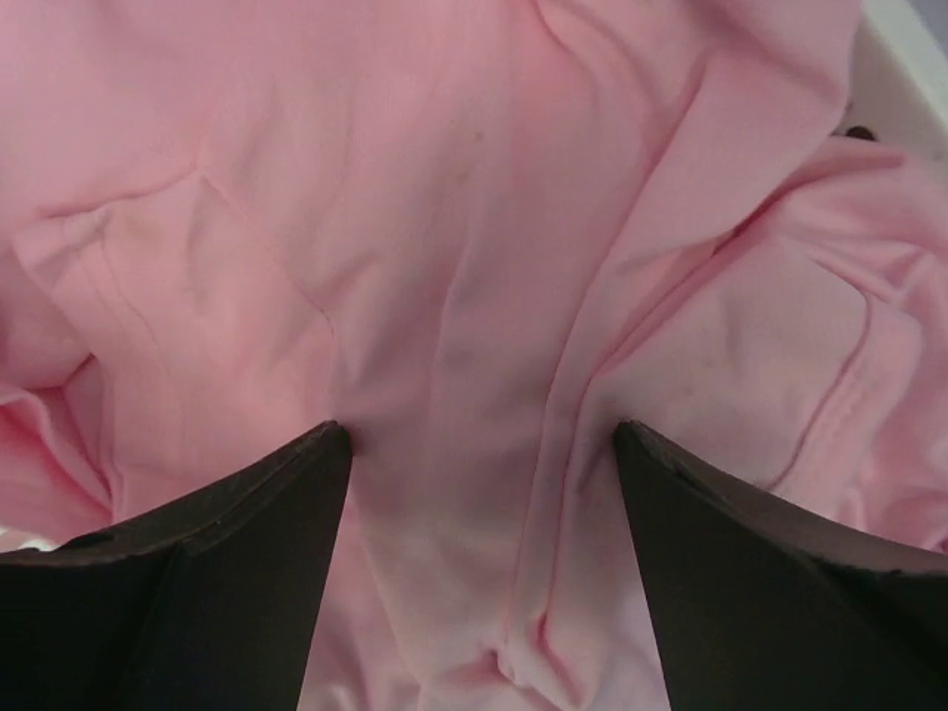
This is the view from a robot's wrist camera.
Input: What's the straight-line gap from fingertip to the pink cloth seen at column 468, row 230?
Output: About 51 millimetres
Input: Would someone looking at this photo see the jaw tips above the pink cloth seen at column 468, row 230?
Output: No
